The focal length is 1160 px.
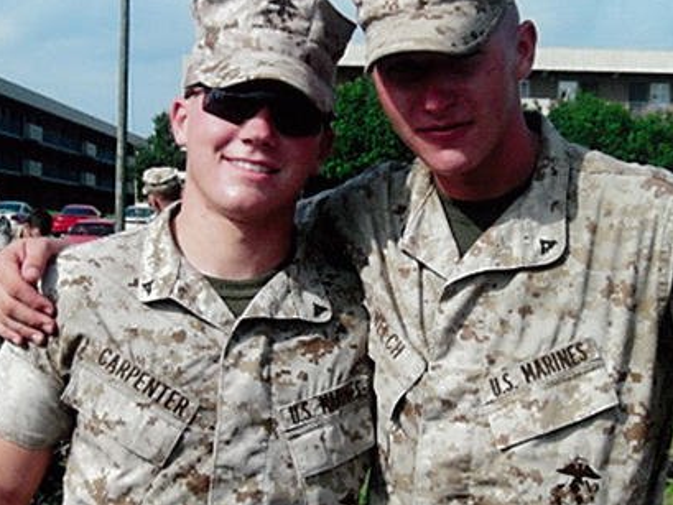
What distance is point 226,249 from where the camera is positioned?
7.16ft

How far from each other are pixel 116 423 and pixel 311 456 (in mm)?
357

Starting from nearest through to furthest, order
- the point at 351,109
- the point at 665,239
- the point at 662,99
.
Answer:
1. the point at 665,239
2. the point at 351,109
3. the point at 662,99

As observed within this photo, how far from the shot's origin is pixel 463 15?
78.8 inches

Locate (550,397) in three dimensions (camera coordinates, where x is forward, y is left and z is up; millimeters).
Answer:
(2007, -371, -251)

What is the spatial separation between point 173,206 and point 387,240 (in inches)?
17.2

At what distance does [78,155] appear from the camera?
7891 cm

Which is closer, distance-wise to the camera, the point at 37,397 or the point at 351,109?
the point at 37,397

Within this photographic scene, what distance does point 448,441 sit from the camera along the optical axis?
2.04 meters

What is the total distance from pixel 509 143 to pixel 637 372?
1.54 feet

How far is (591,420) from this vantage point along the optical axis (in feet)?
6.55

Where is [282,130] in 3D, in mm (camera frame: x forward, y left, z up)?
(2137, 100, 223)

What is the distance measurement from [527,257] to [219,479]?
2.21 ft

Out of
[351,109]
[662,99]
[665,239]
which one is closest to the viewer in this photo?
[665,239]

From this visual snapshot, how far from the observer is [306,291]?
2.17 meters

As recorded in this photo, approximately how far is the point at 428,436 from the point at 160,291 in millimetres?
548

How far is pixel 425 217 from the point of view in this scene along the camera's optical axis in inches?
86.2

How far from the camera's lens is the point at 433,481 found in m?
2.04

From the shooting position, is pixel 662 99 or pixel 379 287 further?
pixel 662 99

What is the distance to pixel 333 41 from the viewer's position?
2221 millimetres

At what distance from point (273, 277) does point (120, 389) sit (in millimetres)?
343

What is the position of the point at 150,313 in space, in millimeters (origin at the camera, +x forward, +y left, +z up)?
(2120, 337, -111)
